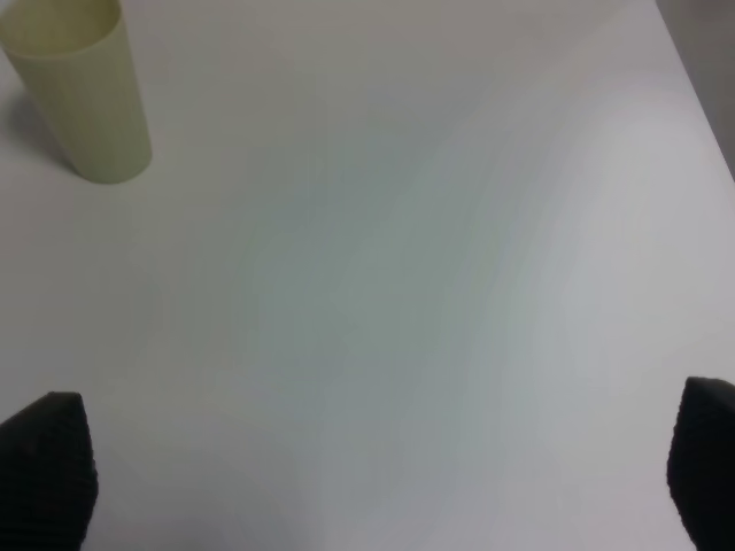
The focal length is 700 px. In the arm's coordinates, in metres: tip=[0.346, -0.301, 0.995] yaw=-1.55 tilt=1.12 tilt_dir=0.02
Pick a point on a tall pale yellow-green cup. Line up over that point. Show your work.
Tall pale yellow-green cup: at (77, 106)
Where the gripper would land: below the picture
Offset right in the picture: about -0.159 m
Offset up in the picture: about 0.284 m
Picture right, in the arm's axes = (cos(yaw), sin(yaw)) = (cos(-1.55), sin(-1.55)) = (0.021, -1.000)
Picture up, in the arm's axes = (-sin(yaw), cos(yaw)) = (1.000, 0.021)
Move = offset right * picture right + offset up * picture up = -0.159 * (0.021, -1.000) + 0.284 * (1.000, 0.021) = (0.281, 0.165) m
Goal = tip + move = (0.346, -0.301) + (0.281, 0.165) = (0.627, -0.136) m
Distance to move = sqrt(0.281^2 + 0.165^2) = 0.326 m
Already lined up (within 0.02 m)? 0.326 >= 0.02, so no
